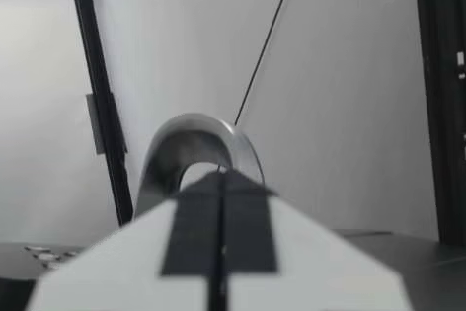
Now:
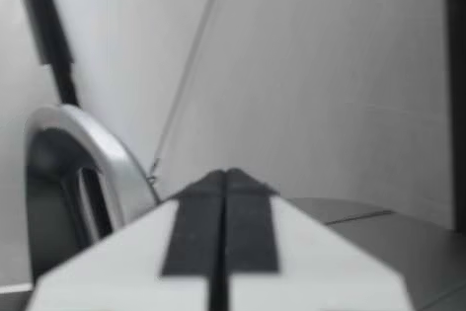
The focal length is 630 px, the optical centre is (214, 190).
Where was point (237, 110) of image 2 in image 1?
[268, 175]
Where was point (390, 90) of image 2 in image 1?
[390, 143]
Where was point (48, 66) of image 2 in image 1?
[104, 155]
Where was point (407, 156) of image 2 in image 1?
[405, 196]
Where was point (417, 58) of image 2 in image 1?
[408, 116]
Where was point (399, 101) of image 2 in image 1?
[397, 151]
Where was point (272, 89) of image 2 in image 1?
[298, 154]
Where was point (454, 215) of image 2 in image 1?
[440, 232]
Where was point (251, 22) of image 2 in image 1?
[281, 101]
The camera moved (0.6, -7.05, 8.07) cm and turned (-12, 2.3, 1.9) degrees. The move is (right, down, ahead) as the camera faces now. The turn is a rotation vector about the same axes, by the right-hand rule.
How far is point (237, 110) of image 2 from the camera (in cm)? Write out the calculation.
In image 1: (268, 175)
Lens distortion: small
Corrected for the turn = (268, 175) rotated by (12, -2.3, -1.9) degrees = (241, 39)
Shift in y = 39 - 110 = -71 px
Pixels from centre = 39 - 190 = -151 px
Depth = (focal length * move down - pixels from centre * move ahead) / shift = (630 * (-7.05) - (-151) * 8.07) / (-71) = (-4441.5 - (-1218.57)) / (-71) = -3222.93 / (-71) = 45.4 cm
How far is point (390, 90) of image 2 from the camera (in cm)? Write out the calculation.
In image 1: (390, 143)
Lens distortion: small
Corrected for the turn = (390, 143) rotated by (12, -2.3, -1.9) degrees = (365, 2)
Shift in y = 2 - 90 = -88 px
Pixels from centre = 2 - 190 = -188 px
Depth = (focal length * move down - pixels from centre * move ahead) / shift = (630 * (-7.05) - (-188) * 8.07) / (-88) = (-4441.5 - (-1517.16)) / (-88) = -2924.34 / (-88) = 33.2 cm
